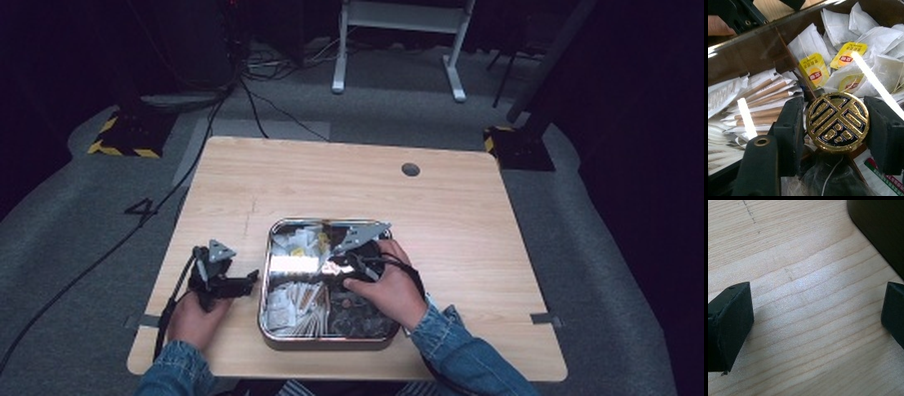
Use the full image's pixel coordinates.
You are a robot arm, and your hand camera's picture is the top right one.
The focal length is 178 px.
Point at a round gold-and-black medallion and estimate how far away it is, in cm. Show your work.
Pixel: (838, 122)
Endpoints: (807, 122), (870, 122)
Size in pixels = 870 − 807 = 63 px
Actual size ≈ 3.1 cm
Distance from the camera = focal length × actual size / size in pixels = 178 × 3.1 / 63 = 8.8 cm
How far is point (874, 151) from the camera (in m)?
0.083
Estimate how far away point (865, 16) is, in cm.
19.2
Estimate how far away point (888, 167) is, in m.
0.074
